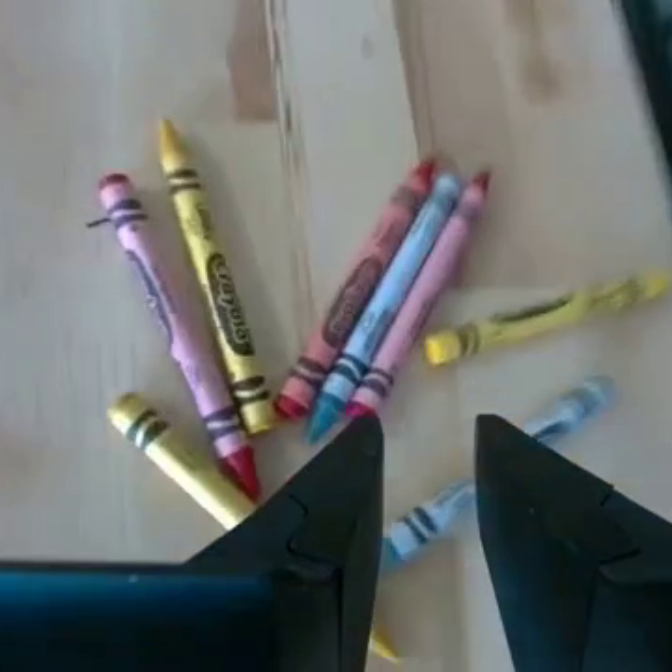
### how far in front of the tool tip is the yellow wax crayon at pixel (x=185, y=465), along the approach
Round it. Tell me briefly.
About 1 inch, forward only.

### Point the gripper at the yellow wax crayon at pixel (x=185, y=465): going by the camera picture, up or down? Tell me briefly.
Direction: down.

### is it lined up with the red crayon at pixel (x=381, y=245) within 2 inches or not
yes

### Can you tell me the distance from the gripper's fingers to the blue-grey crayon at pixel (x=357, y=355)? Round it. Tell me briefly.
Something like 2 inches.

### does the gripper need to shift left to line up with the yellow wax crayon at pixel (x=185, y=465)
yes

